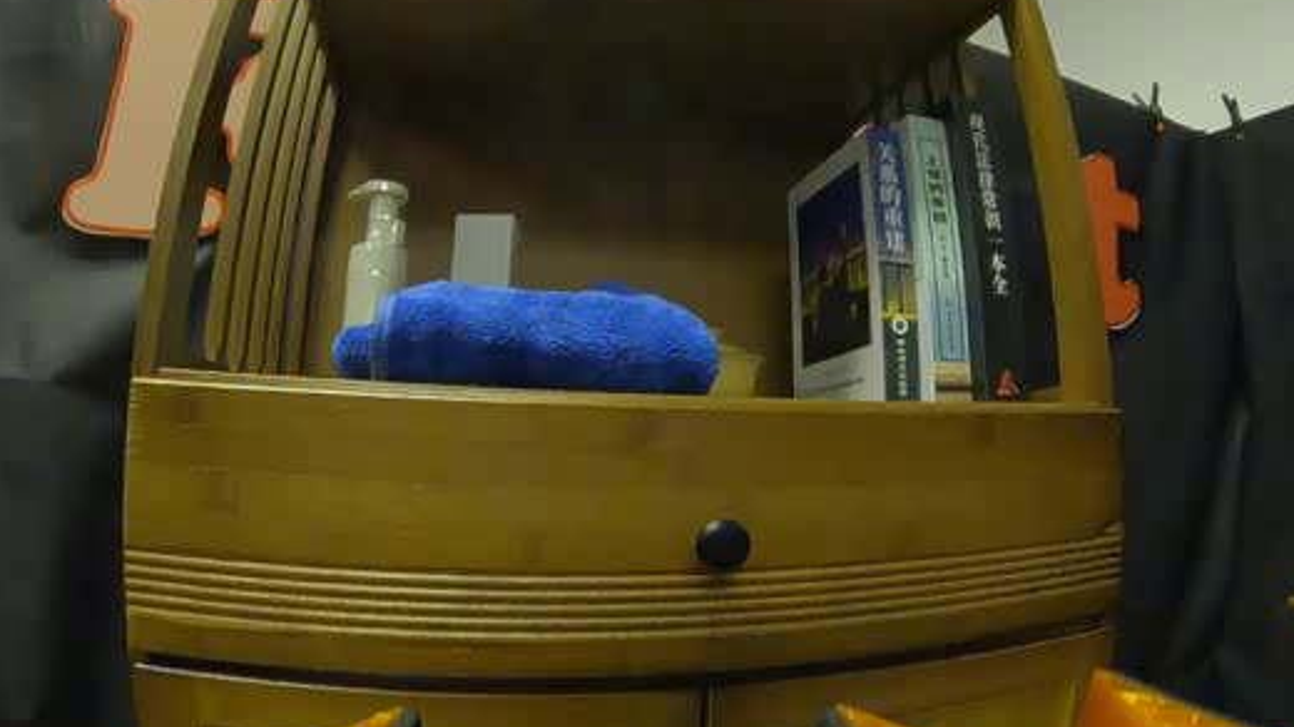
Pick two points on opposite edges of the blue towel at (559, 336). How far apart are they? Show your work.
Physical span ≈ 16.4 cm
Opposite edges: (384, 330), (714, 342)
Span in the image = √((714 - 384)² + (342 - 330)²) = 330 px
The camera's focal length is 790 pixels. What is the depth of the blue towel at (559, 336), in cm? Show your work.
Distance from the camera = focal length · physical span / span in the image = 790 · 16.4 / 330 = 39.3 cm
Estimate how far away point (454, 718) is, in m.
0.312
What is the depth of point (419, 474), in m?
0.322
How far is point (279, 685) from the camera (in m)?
0.298
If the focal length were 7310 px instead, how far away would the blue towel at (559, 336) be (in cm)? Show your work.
Distance from the camera = focal length · physical span / span in the image = 7310 · 16.4 / 330 = 363.3 cm
